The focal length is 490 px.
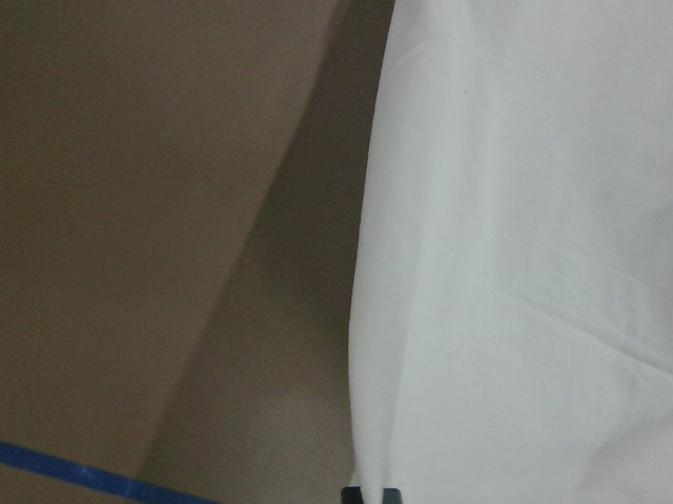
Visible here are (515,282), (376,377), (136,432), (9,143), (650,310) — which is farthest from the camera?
(650,310)

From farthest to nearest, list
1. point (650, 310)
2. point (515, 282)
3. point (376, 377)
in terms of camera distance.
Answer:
point (650, 310)
point (515, 282)
point (376, 377)

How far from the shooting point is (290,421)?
25.0 cm

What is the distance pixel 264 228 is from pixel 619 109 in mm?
208

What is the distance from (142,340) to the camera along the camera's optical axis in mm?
231

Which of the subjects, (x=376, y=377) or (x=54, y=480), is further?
(x=54, y=480)

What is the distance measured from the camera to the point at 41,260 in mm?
219

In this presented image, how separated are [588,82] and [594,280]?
11.0 centimetres

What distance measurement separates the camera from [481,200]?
0.259 m

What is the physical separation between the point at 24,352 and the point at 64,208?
0.068m

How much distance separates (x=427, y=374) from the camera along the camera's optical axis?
0.836 ft

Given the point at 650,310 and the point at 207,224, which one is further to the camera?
the point at 650,310

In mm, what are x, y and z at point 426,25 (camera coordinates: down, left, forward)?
(-114, -44, 243)

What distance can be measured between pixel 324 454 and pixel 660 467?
212 millimetres

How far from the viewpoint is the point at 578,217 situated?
273mm

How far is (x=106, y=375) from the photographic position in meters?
0.229

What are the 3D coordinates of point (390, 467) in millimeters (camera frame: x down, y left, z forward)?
(67, -17, 153)

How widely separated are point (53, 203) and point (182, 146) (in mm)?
62

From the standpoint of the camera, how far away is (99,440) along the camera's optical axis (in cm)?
23.0

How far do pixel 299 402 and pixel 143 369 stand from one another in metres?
0.078

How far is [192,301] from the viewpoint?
9.24 inches

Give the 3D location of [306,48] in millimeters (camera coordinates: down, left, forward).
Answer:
(-100, 15, 236)

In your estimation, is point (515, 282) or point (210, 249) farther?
point (515, 282)
